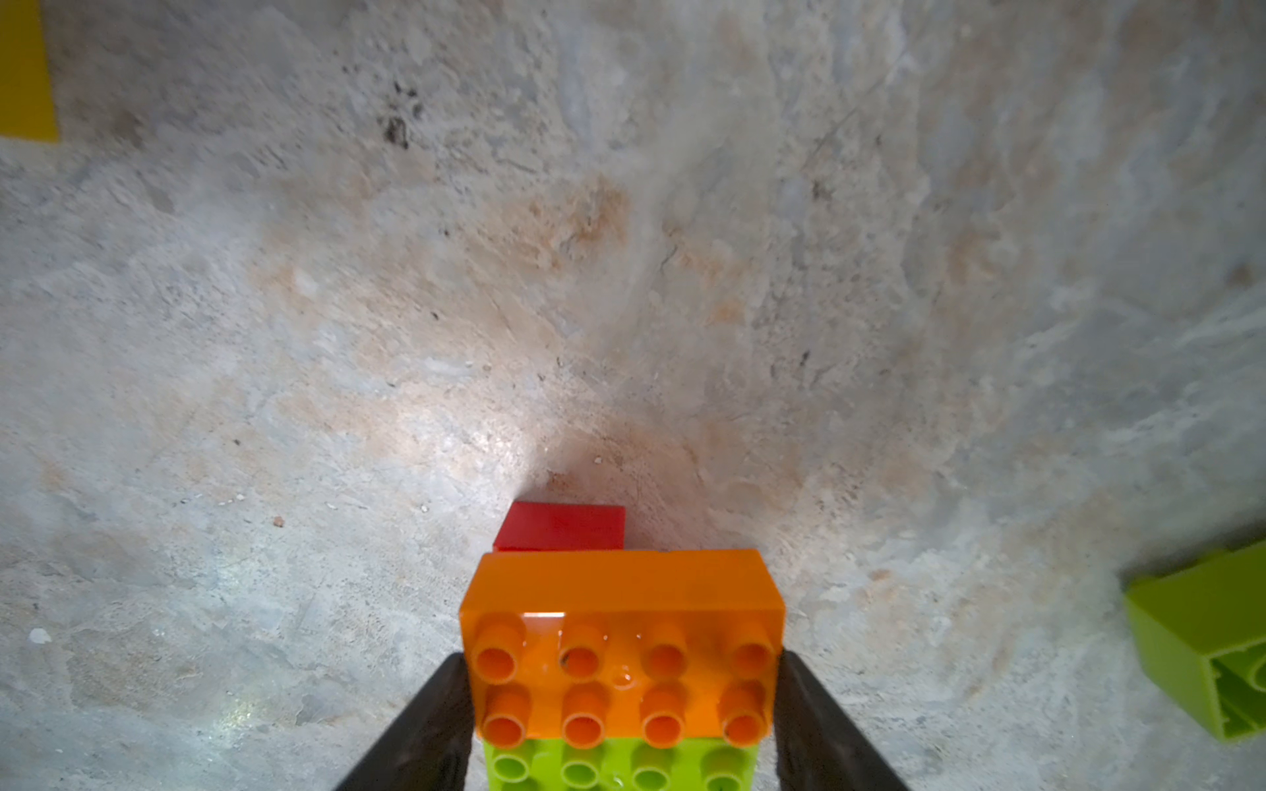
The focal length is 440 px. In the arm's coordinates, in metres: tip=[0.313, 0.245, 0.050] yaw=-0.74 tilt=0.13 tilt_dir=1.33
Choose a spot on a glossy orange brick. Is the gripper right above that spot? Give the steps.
Glossy orange brick: pixel (615, 590)
Going straight down, the gripper lands at: (616, 671)
Gap right in the picture ~ -0.001 m
Gap up in the picture ~ 0.020 m
Picture right, in the arm's axes = (cos(yaw), sin(yaw)) = (cos(-0.74), sin(-0.74)) = (0.738, -0.674)
Picture up, in the arm's axes = (-sin(yaw), cos(yaw)) = (0.674, 0.738)
Move = gap right * picture right + gap up * picture up = -0.001 * (0.738, -0.674) + 0.020 * (0.674, 0.738) = (0.013, 0.015) m
Goal = tip + move = (0.313, 0.245) + (0.013, 0.015) = (0.326, 0.260) m
Length of the move = sqrt(0.013**2 + 0.015**2) = 0.01985 m
Lined up (within 0.02 m)? 0.01985 < 0.02, so yes
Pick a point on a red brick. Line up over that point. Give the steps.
Red brick: pixel (561, 527)
Going straight down, the gripper lands at: (616, 671)
Gap right in the picture ~ -0.017 m
Gap up in the picture ~ 0.014 m
Picture right, in the arm's axes = (cos(yaw), sin(yaw)) = (cos(-0.74), sin(-0.74)) = (0.738, -0.674)
Picture up, in the arm's axes = (-sin(yaw), cos(yaw)) = (0.674, 0.738)
Move = gap right * picture right + gap up * picture up = -0.017 * (0.738, -0.674) + 0.014 * (0.674, 0.738) = (-0.003, 0.022) m
Goal = tip + move = (0.313, 0.245) + (-0.003, 0.022) = (0.310, 0.267) m
Length of the move = sqrt((-0.003)**2 + 0.022**2) = 0.022 m
Lined up to begin with (within 0.02 m)? 0.022 >= 0.02, so no
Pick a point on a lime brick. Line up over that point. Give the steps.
Lime brick: pixel (615, 767)
Going straight down, the gripper lands at: (616, 671)
Gap right in the picture ~ 0.001 m
Gap up in the picture ~ -0.016 m
Picture right, in the arm's axes = (cos(yaw), sin(yaw)) = (cos(-0.74), sin(-0.74)) = (0.738, -0.674)
Picture up, in the arm's axes = (-sin(yaw), cos(yaw)) = (0.674, 0.738)
Move = gap right * picture right + gap up * picture up = 0.001 * (0.738, -0.674) + (-0.016) * (0.674, 0.738) = (-0.010, -0.012) m
Goal = tip + move = (0.313, 0.245) + (-0.010, -0.012) = (0.303, 0.233) m
Length of the move = sqrt((-0.010)**2 + (-0.012)**2) = 0.016 m
Lined up to begin with (within 0.02 m)? 0.016 < 0.02, so yes
